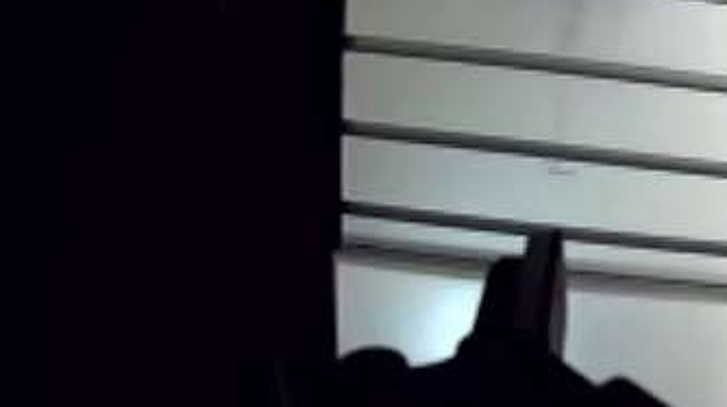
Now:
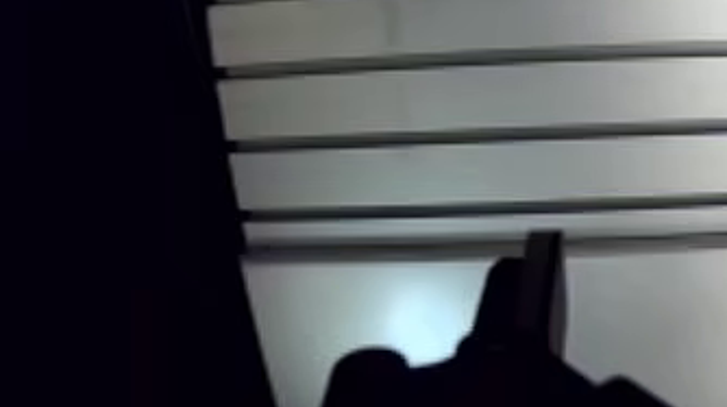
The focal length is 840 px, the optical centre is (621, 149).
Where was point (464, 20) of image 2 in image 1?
[651, 32]
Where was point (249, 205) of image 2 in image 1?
[353, 196]
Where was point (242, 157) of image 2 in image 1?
[356, 141]
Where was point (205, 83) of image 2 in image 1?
[331, 53]
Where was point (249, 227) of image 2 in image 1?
[348, 220]
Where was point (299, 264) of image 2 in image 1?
[396, 270]
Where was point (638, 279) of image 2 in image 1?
out of view
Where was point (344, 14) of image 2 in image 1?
[515, 0]
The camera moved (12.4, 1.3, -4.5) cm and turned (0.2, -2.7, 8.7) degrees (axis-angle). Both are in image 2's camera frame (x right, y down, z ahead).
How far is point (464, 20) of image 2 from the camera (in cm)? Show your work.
In image 1: (651, 32)
Lens distortion: small
Corrected for the turn = (651, 32) rotated by (-0.2, 2.7, -8.7) degrees = (673, 29)
Parallax in x = 673 - 464 = 209 px
Pixels from centre = 673 - 621 = 52 px
Depth = (focal length * move right - pixels from centre * move ahead) / parallax = (840 * 12.4 - 52 * (-4.5)) / 209 = (10416 - (-234)) / 209 = 10650 / 209 = 51.0 cm
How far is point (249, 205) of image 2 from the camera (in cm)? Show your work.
In image 1: (353, 196)
Lens distortion: too large to triangulate
Estimated depth ~ 53.2 cm
